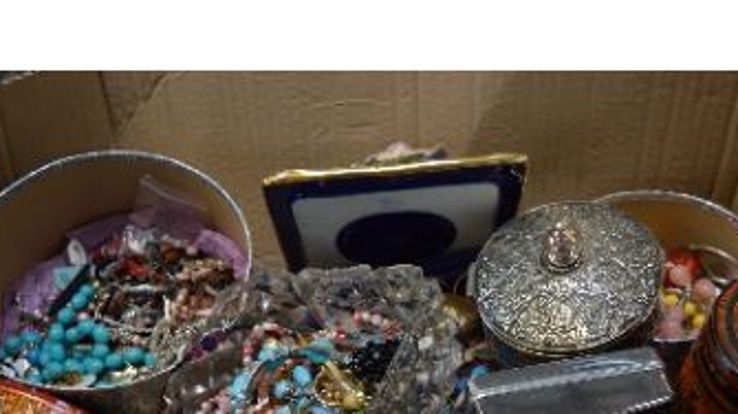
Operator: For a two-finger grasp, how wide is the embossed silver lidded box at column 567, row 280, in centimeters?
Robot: The span of the embossed silver lidded box at column 567, row 280 from edge to edge is 11 cm.
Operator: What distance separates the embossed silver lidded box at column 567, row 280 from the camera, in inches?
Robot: Relative to the camera, the embossed silver lidded box at column 567, row 280 sits at a depth of 31 in.
